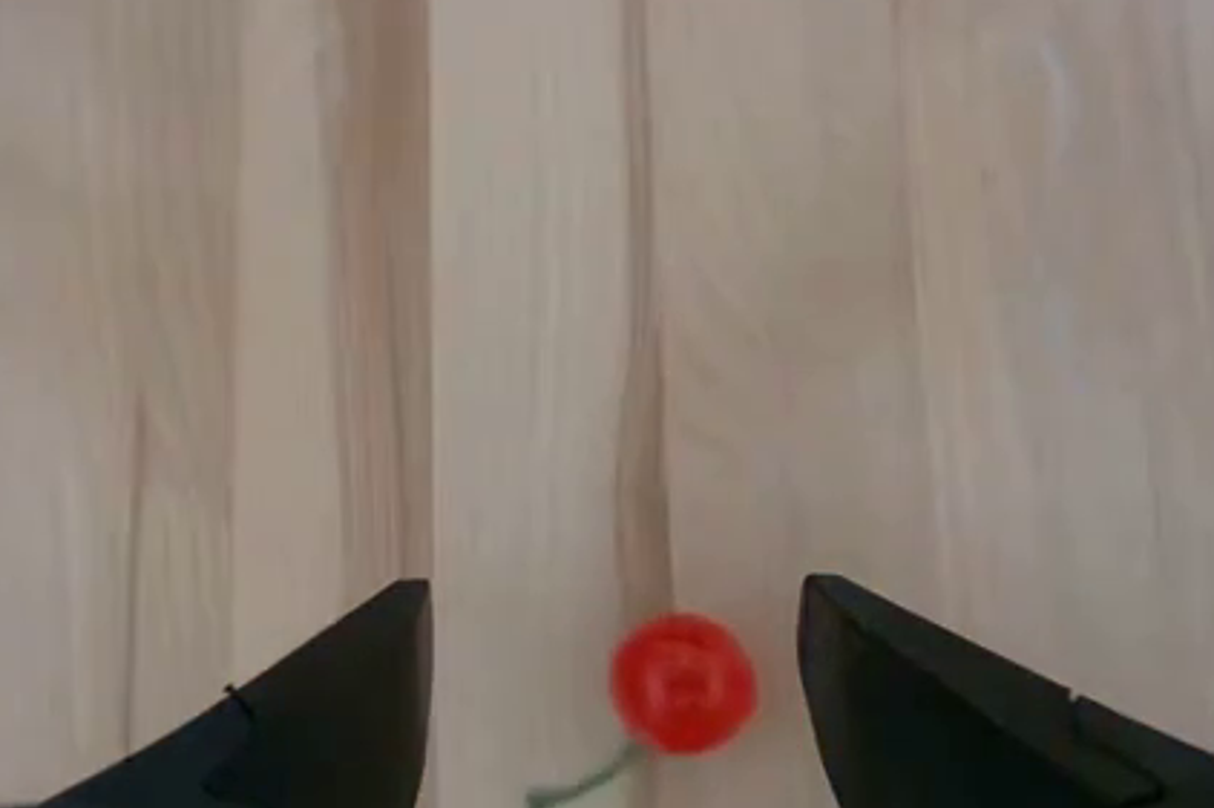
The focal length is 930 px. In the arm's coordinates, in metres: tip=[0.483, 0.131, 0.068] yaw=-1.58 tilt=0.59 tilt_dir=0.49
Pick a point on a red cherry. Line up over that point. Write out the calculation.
Red cherry: pixel (686, 685)
Going straight down, the gripper lands at: (680, 612)
Gap right in the picture ~ 0.001 m
Gap up in the picture ~ -0.012 m
Picture right, in the arm's axes = (cos(yaw), sin(yaw)) = (cos(-1.58), sin(-1.58)) = (-0.009, -1.000)
Picture up, in the arm's axes = (-sin(yaw), cos(yaw)) = (1.000, -0.009)
Move = gap right * picture right + gap up * picture up = 0.001 * (-0.009, -1.000) + (-0.012) * (1.000, -0.009) = (-0.012, -0.001) m
Goal = tip + move = (0.483, 0.131) + (-0.012, -0.001) = (0.471, 0.130) m
Distance to move = sqrt((-0.012)**2 + (-0.001)**2) = 0.012 m
Lined up before the move (within 0.02 m)? 0.012 < 0.02, so yes
